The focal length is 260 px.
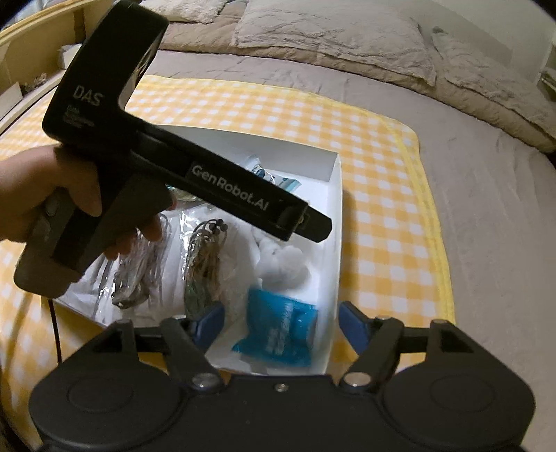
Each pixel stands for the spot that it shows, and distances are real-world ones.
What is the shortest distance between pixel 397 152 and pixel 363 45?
1.725 ft

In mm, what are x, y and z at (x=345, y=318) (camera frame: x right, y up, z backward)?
(30, -38, -121)

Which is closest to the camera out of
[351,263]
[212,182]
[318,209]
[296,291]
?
[212,182]

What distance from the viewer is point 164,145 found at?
0.09 metres

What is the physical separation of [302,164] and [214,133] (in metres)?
0.13

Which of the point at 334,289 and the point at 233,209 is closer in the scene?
the point at 233,209

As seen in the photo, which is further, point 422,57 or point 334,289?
point 422,57

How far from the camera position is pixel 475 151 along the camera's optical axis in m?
0.52

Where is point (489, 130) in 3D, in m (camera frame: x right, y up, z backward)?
(0.735, 0.396, -0.640)

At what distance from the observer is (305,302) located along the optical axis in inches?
9.54

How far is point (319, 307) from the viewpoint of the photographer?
0.743 feet

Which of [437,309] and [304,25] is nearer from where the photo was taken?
[437,309]

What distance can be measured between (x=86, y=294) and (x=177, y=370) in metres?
0.22

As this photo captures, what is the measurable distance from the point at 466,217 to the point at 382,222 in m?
0.18

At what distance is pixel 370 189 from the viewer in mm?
359

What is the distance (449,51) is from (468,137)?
47.3 centimetres

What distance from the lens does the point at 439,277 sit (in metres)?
0.28

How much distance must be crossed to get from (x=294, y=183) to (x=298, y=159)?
0.06m

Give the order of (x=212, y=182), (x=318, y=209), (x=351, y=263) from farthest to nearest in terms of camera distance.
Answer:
(x=318, y=209) → (x=351, y=263) → (x=212, y=182)

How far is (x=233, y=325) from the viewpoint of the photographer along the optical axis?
0.22m

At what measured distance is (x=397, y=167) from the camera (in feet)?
1.33

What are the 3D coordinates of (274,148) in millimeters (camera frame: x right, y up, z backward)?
(-14, 122, -326)

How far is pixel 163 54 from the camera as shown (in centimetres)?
65.3
